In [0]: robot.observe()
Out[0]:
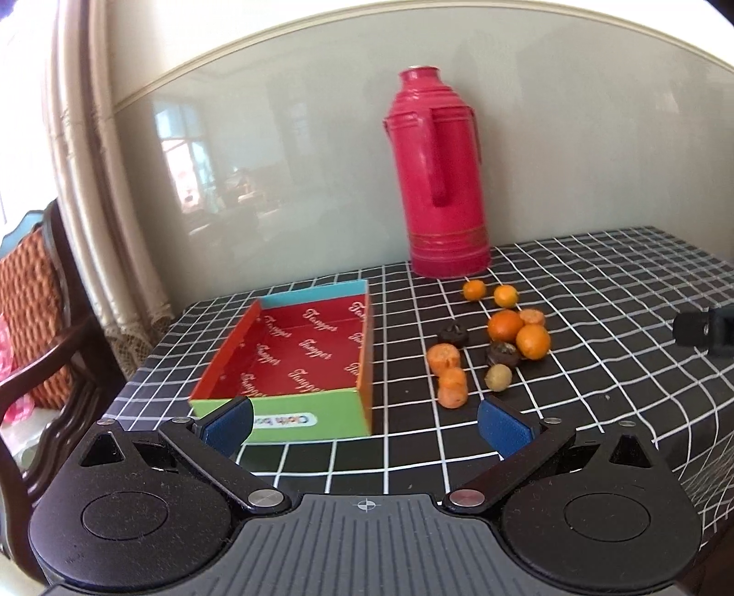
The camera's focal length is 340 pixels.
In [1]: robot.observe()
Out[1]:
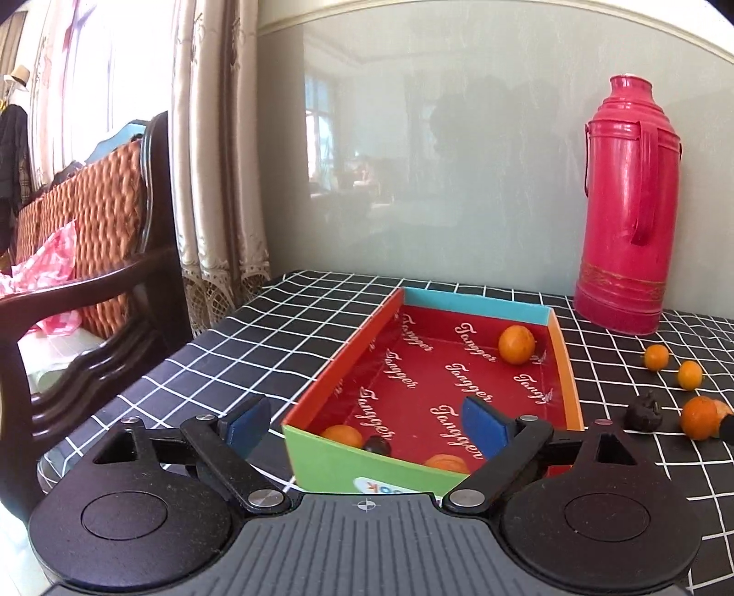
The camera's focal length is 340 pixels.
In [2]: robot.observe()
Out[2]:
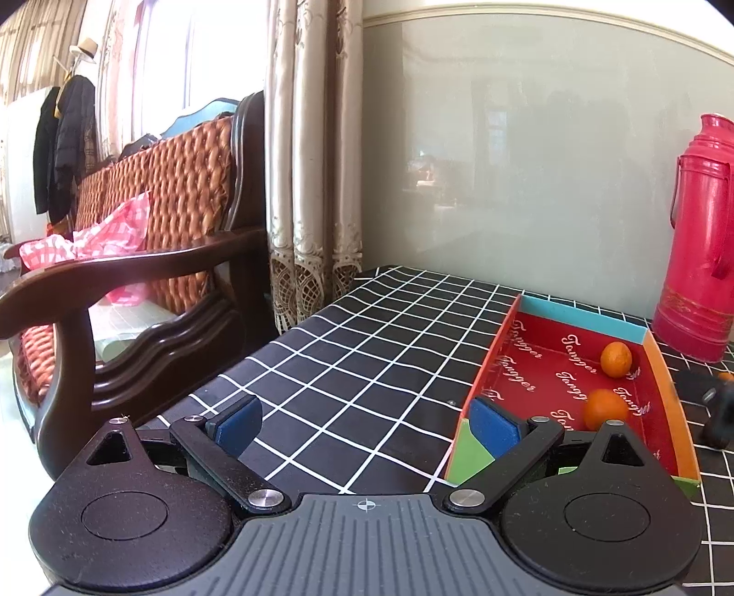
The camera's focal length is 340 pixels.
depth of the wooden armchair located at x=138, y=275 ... 441mm.
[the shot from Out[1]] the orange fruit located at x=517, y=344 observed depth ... 308mm.
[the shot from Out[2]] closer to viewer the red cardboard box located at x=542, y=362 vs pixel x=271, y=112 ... The red cardboard box located at x=542, y=362.
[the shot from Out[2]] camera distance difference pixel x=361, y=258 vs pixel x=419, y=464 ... 450mm.
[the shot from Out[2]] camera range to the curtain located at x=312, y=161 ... 540mm.
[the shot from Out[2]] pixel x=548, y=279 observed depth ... 541mm.
